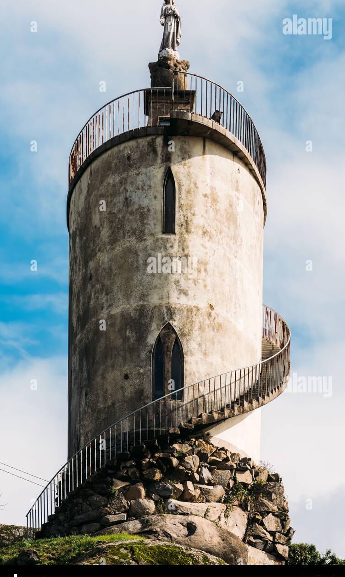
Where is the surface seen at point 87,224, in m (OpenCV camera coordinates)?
(-2.48, -1.88, 37.15)

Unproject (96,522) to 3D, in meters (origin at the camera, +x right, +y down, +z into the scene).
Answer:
(-1.91, 5.87, 31.85)

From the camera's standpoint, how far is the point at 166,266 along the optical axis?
116 ft

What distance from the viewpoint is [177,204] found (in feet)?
117

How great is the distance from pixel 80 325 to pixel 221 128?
23.0 ft

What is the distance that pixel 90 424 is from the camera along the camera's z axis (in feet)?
115

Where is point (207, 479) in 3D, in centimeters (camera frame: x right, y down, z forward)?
(92, 499, 3304)

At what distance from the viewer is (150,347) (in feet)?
114

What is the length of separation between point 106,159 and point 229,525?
11.4 metres

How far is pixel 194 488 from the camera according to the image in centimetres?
3257

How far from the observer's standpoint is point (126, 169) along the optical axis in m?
36.4

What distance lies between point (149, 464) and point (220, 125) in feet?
34.4

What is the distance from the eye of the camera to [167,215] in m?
35.7

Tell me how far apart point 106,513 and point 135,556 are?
15.8 ft

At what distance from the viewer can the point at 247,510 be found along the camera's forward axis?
33194mm

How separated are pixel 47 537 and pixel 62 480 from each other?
211 cm

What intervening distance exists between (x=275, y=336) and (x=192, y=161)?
7.50 meters
